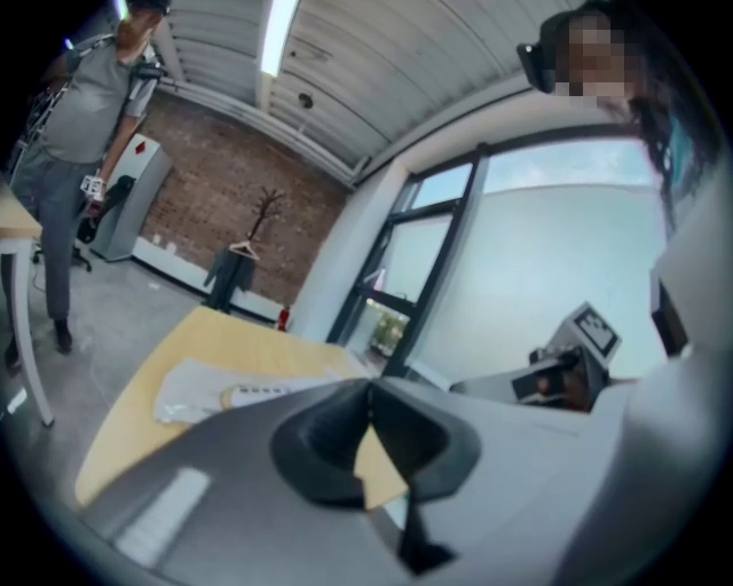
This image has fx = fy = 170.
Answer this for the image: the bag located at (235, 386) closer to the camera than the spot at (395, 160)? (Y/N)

Y

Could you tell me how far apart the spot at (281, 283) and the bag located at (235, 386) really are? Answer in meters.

2.479

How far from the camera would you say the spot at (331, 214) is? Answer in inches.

104.3

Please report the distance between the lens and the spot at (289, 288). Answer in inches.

100.1

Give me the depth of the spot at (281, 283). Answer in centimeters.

246.7

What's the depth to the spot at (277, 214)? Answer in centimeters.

225.0

